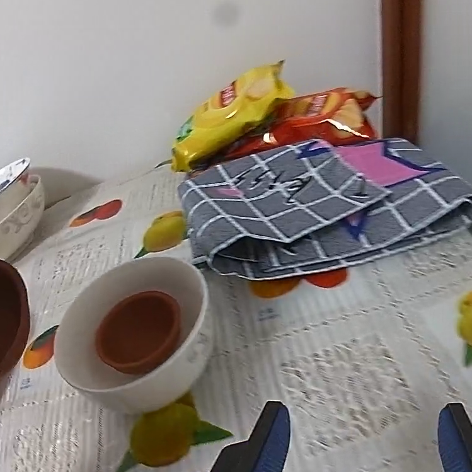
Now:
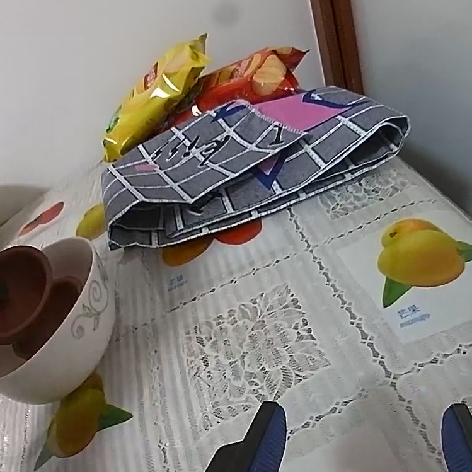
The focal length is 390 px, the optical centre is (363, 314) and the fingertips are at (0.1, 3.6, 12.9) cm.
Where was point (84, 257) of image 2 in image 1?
[192, 284]
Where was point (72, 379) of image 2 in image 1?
[170, 396]
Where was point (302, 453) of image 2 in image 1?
out of view
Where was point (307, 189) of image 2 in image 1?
[391, 247]
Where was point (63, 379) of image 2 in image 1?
[164, 395]
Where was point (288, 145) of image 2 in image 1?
[374, 201]
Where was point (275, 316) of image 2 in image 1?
[369, 361]
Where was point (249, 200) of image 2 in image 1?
[339, 249]
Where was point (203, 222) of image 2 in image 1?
[296, 263]
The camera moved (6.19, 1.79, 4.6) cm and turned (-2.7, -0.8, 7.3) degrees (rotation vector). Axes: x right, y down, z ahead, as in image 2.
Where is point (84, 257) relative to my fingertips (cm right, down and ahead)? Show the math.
Same point in image 1: (192, 284)
Lens distortion: too large to triangulate
Estimated depth: about 21.3 cm
Right of the camera: about -19.1 cm
Down from the camera: about -3.9 cm
Offset = (right, down, depth) - fingertips = (-19.1, -3.9, 21.3) - (0.1, 3.6, 12.9) = (-19.2, -7.5, 8.4) cm
Between the fingers? no
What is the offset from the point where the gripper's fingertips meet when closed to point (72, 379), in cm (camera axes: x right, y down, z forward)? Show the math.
Same point in image 1: (170, 396)
Lens distortion: too large to triangulate
Estimated depth: about 17.7 cm
Right of the camera: about -17.0 cm
Down from the camera: about 3.8 cm
Offset = (right, down, depth) - fingertips = (-17.0, 3.8, 17.7) - (0.1, 3.6, 12.9) = (-17.1, 0.2, 4.8) cm
Between the fingers? no
